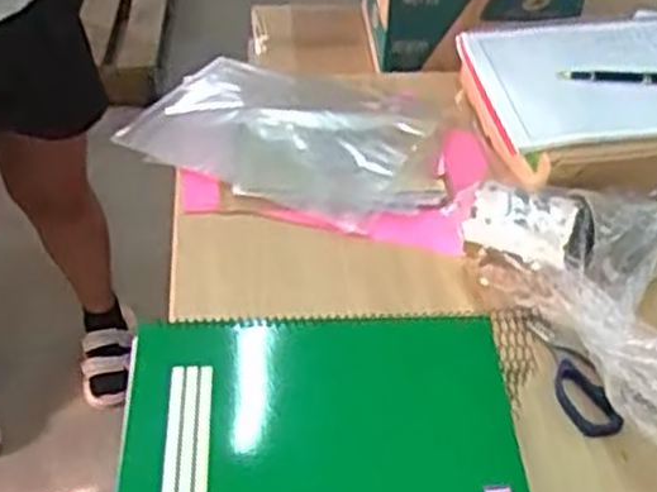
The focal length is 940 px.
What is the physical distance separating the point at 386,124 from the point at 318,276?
9.19 inches

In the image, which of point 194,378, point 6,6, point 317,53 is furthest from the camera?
point 317,53

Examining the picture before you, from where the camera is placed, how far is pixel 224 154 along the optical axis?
1.128 metres

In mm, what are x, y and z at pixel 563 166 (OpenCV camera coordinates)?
(247, -83, 987)

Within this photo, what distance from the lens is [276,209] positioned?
1023 mm

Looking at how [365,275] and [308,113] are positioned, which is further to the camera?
[308,113]

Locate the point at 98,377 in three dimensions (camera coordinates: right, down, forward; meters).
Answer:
(-0.519, 0.297, 2.116)

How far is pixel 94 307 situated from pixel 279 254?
1316 mm

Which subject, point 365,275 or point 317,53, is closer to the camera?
point 365,275

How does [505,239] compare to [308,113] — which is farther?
[308,113]

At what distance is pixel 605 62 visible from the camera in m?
1.113

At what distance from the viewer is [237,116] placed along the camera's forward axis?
1.140m

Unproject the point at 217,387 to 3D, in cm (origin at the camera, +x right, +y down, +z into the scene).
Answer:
(-7.6, 9.7, 64.1)

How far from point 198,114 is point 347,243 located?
0.981 ft

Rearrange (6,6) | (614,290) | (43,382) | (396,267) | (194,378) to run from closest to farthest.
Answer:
(194,378), (614,290), (396,267), (6,6), (43,382)

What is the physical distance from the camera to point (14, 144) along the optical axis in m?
1.726

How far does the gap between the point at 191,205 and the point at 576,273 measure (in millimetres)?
420

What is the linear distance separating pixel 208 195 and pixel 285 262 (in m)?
0.113

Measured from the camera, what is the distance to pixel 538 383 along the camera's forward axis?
2.681 ft

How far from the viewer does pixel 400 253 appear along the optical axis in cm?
98.4

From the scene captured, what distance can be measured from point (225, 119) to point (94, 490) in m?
1.077

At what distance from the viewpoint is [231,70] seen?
1.231 meters

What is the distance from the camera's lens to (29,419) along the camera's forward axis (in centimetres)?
201.4
